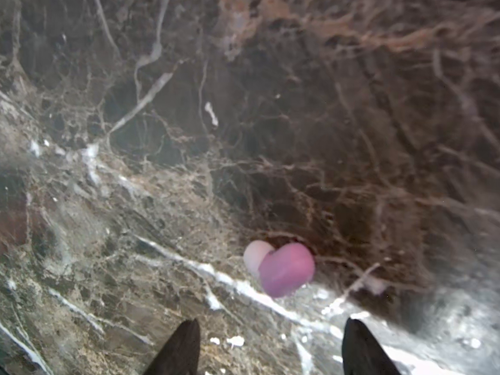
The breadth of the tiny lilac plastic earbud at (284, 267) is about 21 mm.
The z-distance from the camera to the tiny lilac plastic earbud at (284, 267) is 100 mm.
